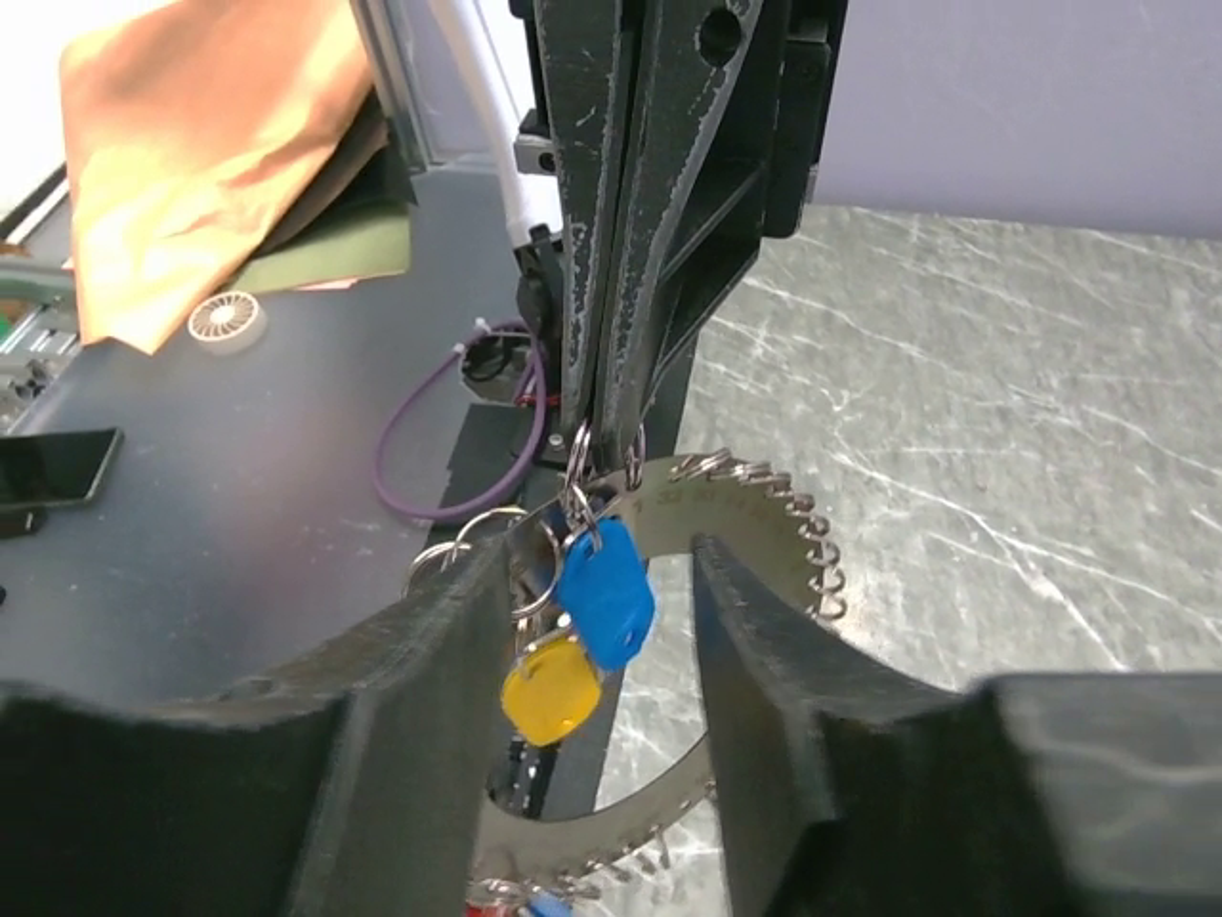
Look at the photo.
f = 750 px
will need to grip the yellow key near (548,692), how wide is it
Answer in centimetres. 2.2
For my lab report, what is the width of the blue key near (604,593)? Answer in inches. 0.7
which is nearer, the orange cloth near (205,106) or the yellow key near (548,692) yellow key
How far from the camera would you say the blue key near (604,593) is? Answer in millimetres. 159
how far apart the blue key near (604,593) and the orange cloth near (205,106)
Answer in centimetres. 84.4
